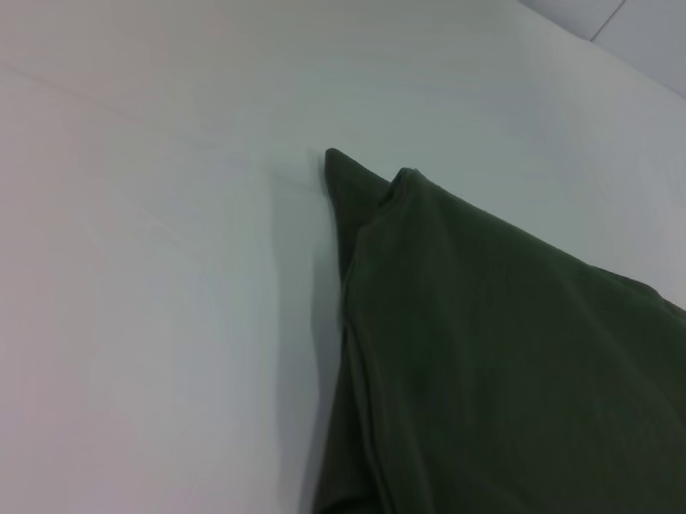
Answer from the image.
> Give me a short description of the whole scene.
A dark green piece of fabric, which looks folded or layered, lies on a plain pale surface. It fills much of the lower right and runs out of view, while the left side is empty. A thin line crosses the top right corner.
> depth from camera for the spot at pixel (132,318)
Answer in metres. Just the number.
0.216
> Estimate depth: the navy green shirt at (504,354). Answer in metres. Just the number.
0.301
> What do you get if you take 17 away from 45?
You get 28
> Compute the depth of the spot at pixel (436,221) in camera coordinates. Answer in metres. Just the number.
0.345
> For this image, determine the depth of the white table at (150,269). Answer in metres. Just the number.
0.235
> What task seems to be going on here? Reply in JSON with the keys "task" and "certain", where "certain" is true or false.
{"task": "handling or folding a piece of fabric", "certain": false}
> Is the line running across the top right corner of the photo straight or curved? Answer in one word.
Straight
